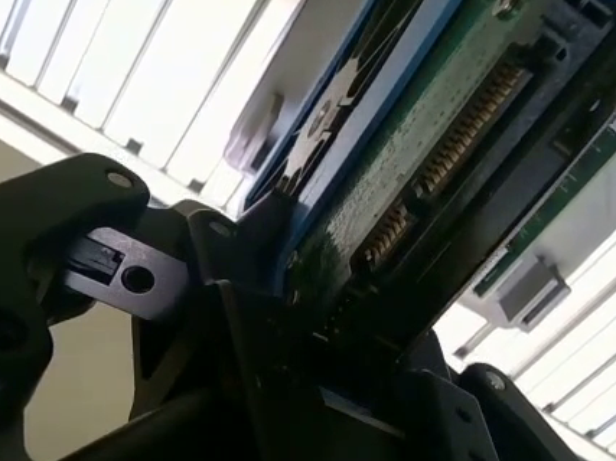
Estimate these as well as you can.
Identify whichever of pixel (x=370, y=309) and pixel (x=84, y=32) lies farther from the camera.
pixel (x=84, y=32)

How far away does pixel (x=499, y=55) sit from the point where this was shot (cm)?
9.8 cm

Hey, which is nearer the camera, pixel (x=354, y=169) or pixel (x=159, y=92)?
pixel (x=354, y=169)

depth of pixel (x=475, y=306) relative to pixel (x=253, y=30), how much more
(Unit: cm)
5.4 cm

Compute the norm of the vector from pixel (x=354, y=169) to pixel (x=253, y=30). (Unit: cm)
18.0 cm

